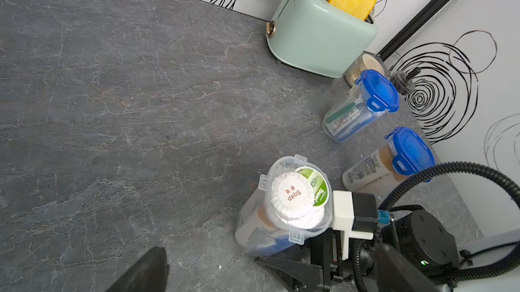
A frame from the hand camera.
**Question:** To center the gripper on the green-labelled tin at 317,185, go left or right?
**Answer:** right

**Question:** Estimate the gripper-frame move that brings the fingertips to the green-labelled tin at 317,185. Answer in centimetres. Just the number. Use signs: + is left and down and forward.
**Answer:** [-5.0, 9.2, 14.0]

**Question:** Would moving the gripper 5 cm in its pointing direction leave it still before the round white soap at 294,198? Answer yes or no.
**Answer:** yes

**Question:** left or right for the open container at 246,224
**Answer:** left

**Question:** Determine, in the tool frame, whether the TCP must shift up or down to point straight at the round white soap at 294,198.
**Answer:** down

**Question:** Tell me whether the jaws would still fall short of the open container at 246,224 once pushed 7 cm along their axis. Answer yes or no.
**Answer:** yes

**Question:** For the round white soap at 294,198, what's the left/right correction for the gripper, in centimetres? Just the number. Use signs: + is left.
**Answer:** -2.6

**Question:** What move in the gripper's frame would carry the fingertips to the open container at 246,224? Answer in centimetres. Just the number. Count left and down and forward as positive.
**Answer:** [2.7, 15.9, 15.1]

